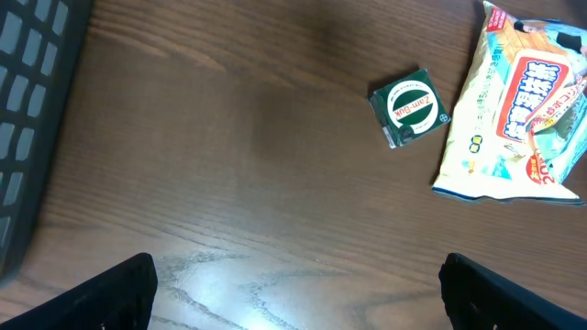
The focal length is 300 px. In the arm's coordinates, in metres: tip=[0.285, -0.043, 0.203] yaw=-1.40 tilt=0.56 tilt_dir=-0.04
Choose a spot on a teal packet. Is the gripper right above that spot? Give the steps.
Teal packet: pixel (406, 104)
Where the gripper would land: (267, 217)
Offset right in the image ≈ 0.139 m
Offset up in the image ≈ 0.116 m
Image right, in the arm's axes = (cos(yaw), sin(yaw)) = (cos(-1.40), sin(-1.40)) = (0.170, -0.985)
Image up, in the arm's axes = (-sin(yaw), cos(yaw)) = (0.985, 0.170)
Move = offset right * image right + offset up * image up = 0.139 * (0.170, -0.985) + 0.116 * (0.985, 0.170) = (0.138, -0.117) m
Goal = tip + move = (0.285, -0.043) + (0.138, -0.117) = (0.423, -0.160) m
Distance to move = sqrt(0.138^2 + (-0.117)^2) = 0.181 m
Lined up (within 0.02 m)? 0.181 >= 0.02, so no
